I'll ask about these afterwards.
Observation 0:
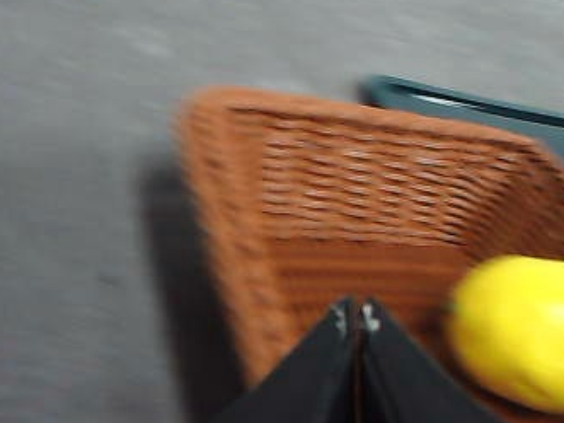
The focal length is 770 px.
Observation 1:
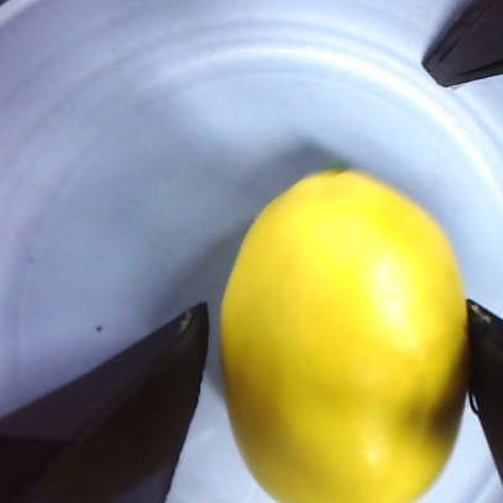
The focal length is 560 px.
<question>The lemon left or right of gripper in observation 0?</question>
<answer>right</answer>
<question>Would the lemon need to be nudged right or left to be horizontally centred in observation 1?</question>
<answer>left</answer>
